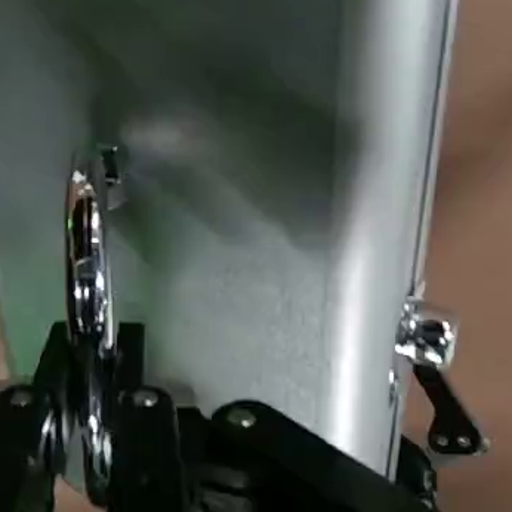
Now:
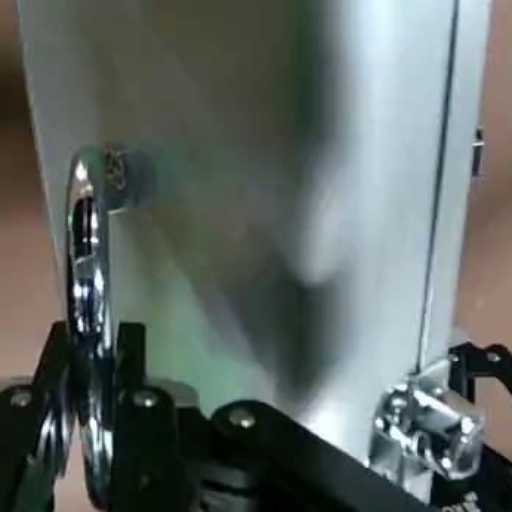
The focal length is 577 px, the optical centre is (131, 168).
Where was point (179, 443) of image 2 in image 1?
on the gripper
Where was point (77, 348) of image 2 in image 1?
on the gripper
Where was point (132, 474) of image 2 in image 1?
on the gripper
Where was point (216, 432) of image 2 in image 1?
on the gripper
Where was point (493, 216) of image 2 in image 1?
hidden
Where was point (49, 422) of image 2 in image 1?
on the gripper
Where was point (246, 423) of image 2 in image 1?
on the gripper
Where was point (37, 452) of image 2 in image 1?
on the gripper
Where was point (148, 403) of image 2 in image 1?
on the gripper
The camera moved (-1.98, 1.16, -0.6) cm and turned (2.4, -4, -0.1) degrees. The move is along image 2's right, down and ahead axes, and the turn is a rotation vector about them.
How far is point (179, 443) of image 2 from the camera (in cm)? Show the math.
Match in image 1: it moves with the camera, so can't triangulate
Estimated depth ≈ 9.4 cm
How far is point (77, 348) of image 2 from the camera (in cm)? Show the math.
Match in image 1: it moves with the camera, so can't triangulate
Estimated depth ≈ 13.4 cm
